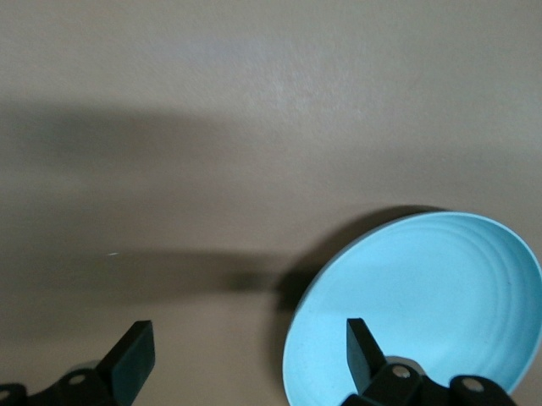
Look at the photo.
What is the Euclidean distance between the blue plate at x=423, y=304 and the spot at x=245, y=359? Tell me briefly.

Just about 0.136 m.

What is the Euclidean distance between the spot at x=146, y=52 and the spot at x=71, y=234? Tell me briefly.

Just about 0.113 m.

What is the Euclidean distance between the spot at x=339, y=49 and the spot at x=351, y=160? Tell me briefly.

Just about 0.065 m.

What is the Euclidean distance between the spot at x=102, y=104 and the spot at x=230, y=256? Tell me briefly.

Just about 0.114 m.

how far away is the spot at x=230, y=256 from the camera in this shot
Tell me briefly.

0.209 m from the camera.

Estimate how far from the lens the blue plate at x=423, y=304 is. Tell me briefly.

Roughly 0.239 m from the viewpoint.

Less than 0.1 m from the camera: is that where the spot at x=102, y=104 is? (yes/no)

No

